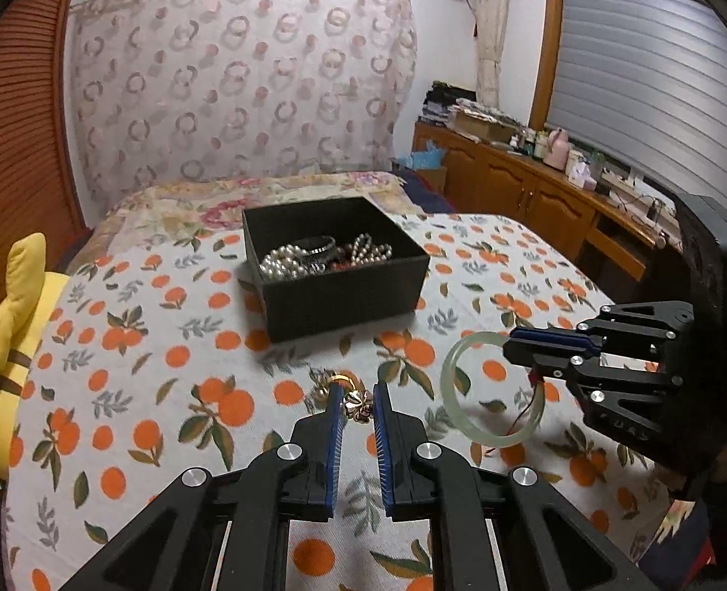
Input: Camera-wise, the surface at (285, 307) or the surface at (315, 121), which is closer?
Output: The surface at (285, 307).
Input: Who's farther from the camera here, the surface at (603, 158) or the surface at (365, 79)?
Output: The surface at (365, 79).
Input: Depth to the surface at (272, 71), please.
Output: 1.52 metres.
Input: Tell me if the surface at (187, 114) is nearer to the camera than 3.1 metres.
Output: Yes.
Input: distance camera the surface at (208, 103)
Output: 1.48 metres.
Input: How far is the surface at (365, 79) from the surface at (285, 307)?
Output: 2.12 metres.
